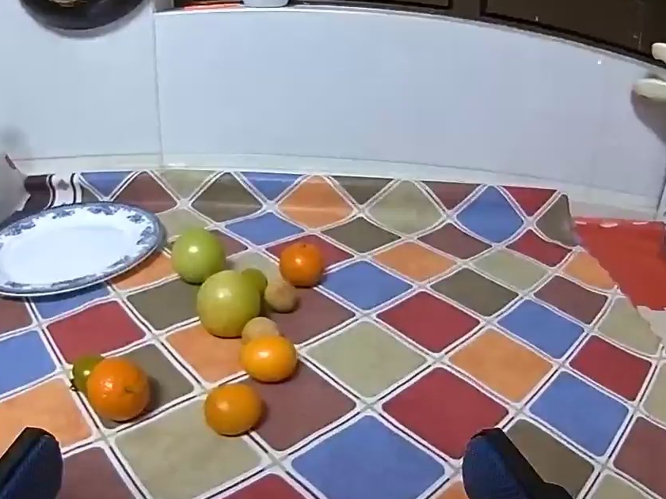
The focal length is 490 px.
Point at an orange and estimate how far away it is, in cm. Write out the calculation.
Pixel: (117, 385)
Edge pixels: (117, 357), (117, 421)
Size in pixels = 421 - 357 = 64 px
True size ≈ 4.0 cm
Distance = focal length · true size / size in pixels = 490 · 4.0 / 64 = 30.6 cm
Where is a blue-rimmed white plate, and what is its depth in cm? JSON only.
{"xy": [59, 250], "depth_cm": 50.9}
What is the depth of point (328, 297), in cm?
43.0
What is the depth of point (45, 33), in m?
0.542
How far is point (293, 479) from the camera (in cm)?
26.5
